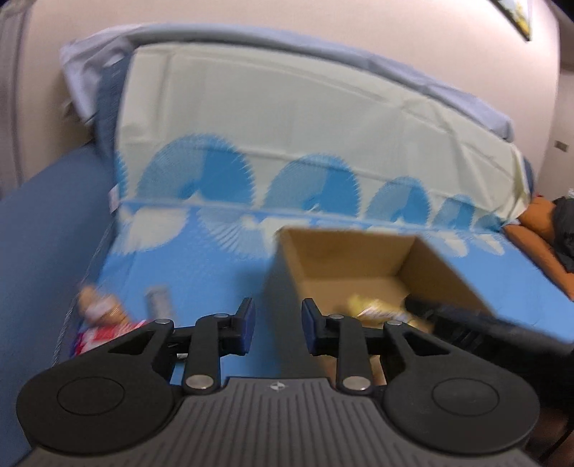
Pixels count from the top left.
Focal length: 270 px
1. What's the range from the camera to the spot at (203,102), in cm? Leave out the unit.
51.5
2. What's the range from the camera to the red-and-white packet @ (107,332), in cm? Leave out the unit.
28.4
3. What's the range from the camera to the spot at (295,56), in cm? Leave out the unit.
53.9
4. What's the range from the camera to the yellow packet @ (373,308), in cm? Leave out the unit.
35.6
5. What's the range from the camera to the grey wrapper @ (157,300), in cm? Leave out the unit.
36.8
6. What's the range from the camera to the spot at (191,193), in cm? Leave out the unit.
57.7
